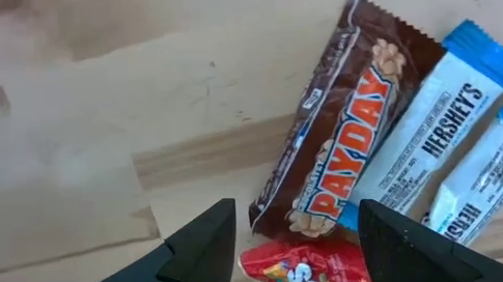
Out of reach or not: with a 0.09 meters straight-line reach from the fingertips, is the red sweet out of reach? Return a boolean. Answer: False
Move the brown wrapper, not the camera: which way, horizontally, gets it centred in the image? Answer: Left.
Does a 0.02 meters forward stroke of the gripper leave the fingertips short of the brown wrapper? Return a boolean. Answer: True
